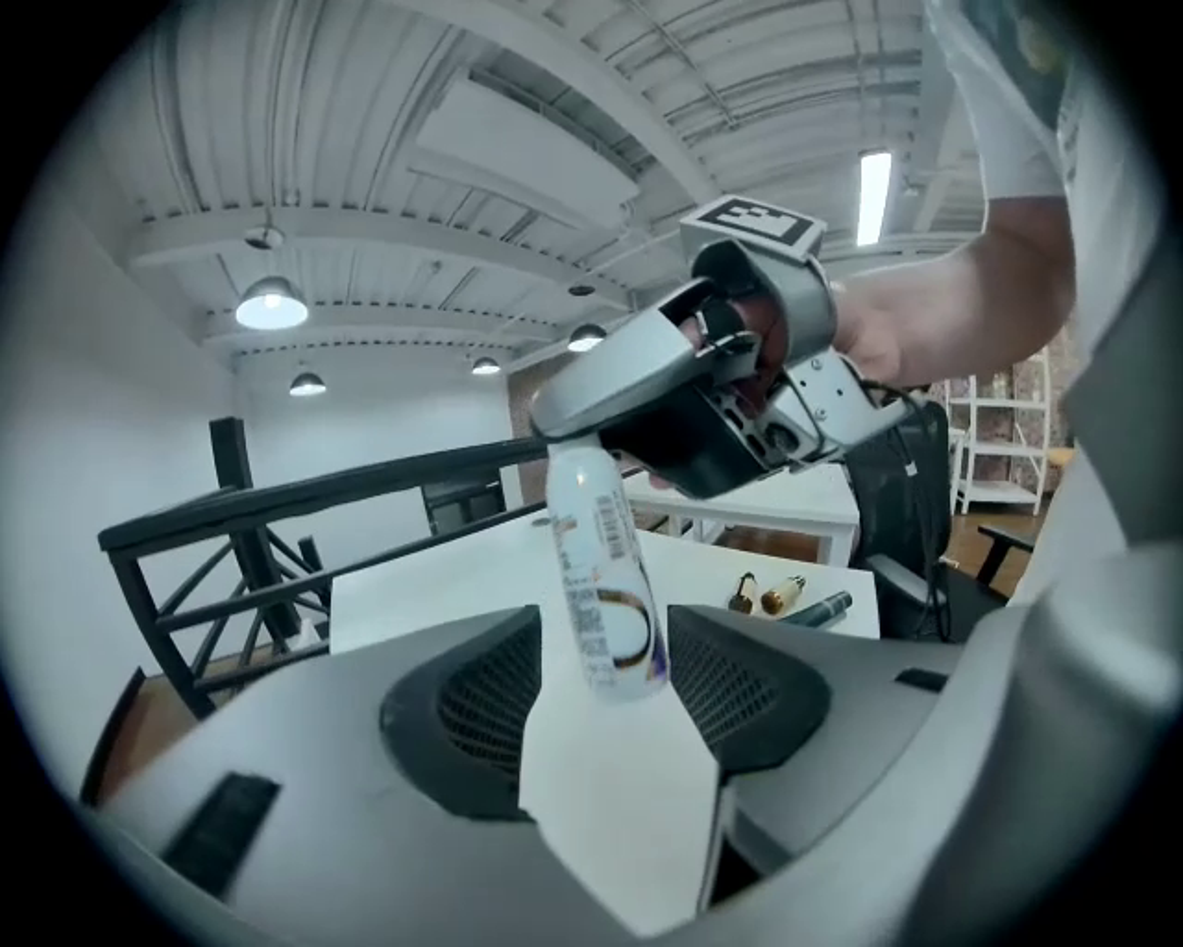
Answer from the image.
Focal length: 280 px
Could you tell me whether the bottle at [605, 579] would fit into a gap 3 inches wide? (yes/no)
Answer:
yes
